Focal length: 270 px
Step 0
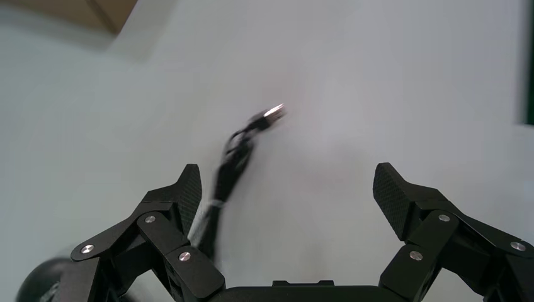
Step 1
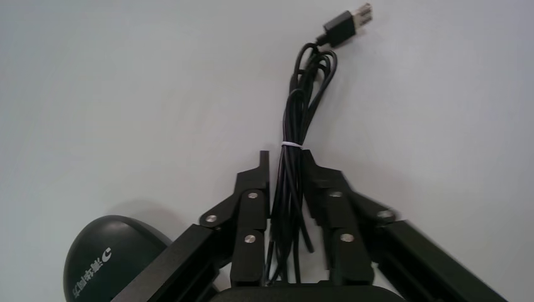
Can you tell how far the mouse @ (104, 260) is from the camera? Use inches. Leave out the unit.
6.2
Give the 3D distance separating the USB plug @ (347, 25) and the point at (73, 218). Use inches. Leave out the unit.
8.7
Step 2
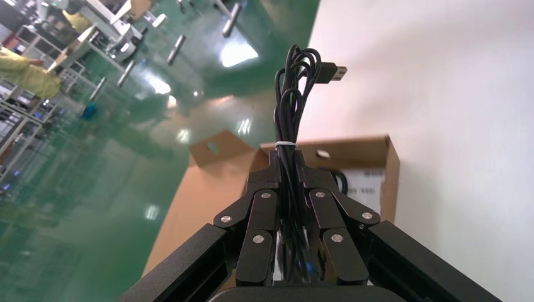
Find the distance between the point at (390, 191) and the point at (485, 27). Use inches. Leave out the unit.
10.1
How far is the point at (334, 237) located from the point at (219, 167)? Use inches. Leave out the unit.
15.0
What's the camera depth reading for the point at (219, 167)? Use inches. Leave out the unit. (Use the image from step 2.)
18.2
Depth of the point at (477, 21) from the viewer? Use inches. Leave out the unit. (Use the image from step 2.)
14.0
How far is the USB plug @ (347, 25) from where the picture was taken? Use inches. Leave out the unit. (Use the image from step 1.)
6.3
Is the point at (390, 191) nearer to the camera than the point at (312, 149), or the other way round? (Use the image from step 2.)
point at (390, 191)
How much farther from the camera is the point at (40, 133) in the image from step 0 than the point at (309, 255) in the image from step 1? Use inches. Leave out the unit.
4.0
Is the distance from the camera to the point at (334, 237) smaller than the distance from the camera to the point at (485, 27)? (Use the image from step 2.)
Yes.
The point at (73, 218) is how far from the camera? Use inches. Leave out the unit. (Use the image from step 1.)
7.5
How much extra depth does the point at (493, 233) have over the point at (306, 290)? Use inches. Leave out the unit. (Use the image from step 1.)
3.0
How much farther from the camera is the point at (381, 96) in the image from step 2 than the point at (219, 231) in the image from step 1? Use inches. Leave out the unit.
11.0
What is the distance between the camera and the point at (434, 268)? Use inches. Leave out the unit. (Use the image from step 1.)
3.2
